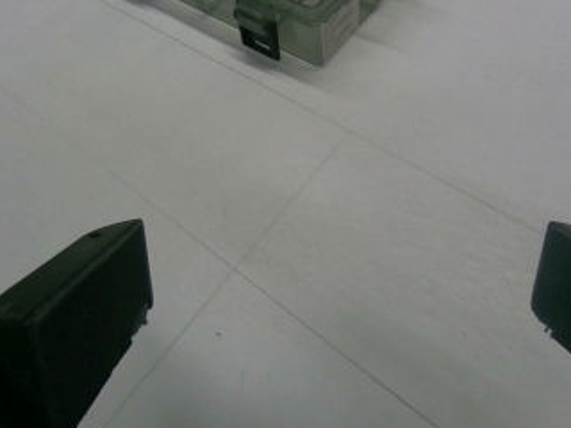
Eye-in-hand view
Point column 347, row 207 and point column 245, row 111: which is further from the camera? point column 245, row 111
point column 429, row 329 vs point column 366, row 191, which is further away point column 366, row 191
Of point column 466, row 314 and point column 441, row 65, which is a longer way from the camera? point column 441, row 65
